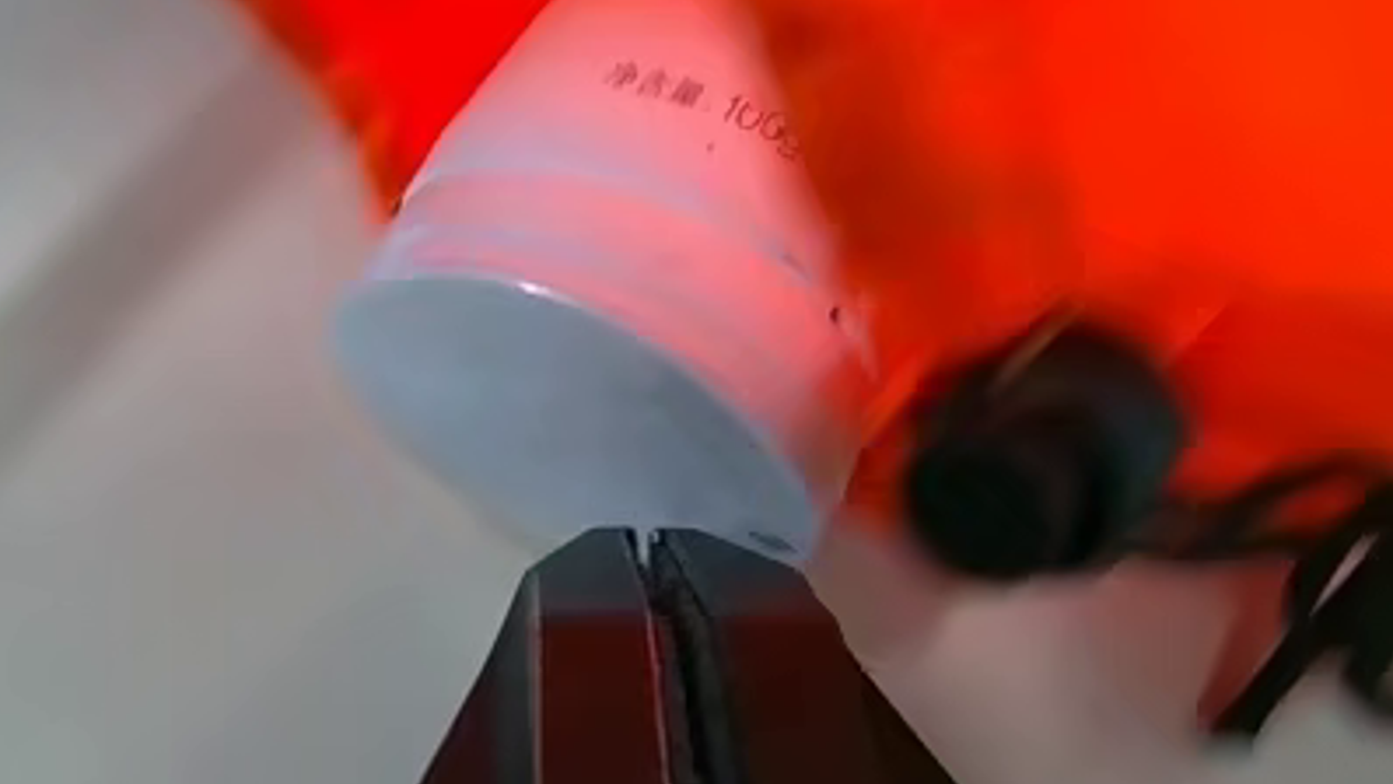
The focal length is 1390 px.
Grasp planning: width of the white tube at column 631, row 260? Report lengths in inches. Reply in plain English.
Measured across, the white tube at column 631, row 260 comes to 1.6 in.
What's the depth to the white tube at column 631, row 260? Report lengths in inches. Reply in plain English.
Looking through the camera, the white tube at column 631, row 260 is about 3.9 in away.
